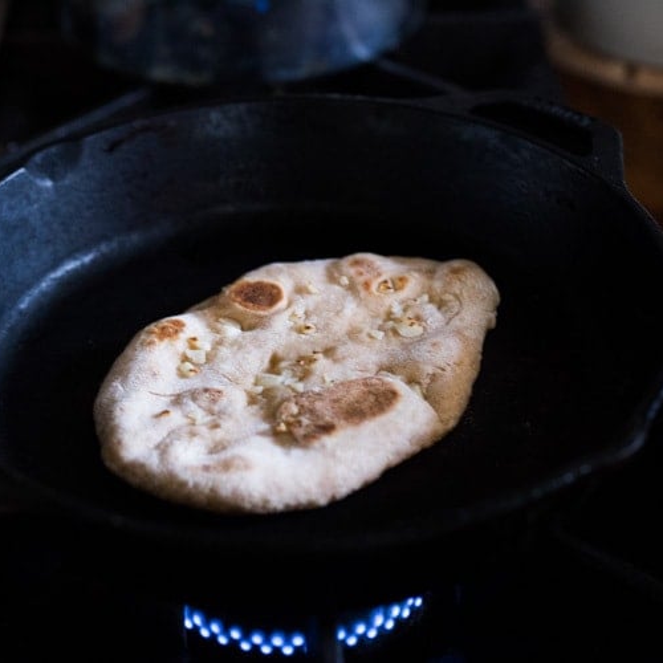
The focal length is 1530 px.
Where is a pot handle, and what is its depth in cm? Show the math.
Position in the image: (550, 127)
Endpoints: (436, 97), (623, 157)
Apparent span = sqrt((623 - 436)^2 + (157 - 97)^2) = 196 px
Physical span: about 8.5 cm
Distance = focal length * physical span / apparent span = 1530 * 8.5 / 196 = 66.4 cm
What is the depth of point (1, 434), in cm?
58.4
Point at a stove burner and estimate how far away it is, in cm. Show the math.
Position in the image: (302, 635)
Endpoints: (188, 633), (422, 611)
Apparent span = sqrt((422 - 188)^2 + (633 - 611)^2) = 235 px
Physical span: about 8.5 cm
Distance = focal length * physical span / apparent span = 1530 * 8.5 / 235 = 55.3 cm
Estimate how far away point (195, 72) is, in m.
0.806
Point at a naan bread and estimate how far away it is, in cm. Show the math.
Position in the image: (297, 381)
Endpoints: (102, 448), (496, 305)
Apparent span = sqrt((496 - 102)^2 + (448 - 305)^2) = 419 px
Physical span: about 15.8 cm
Distance = focal length * physical span / apparent span = 1530 * 15.8 / 419 = 57.7 cm
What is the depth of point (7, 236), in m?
0.644
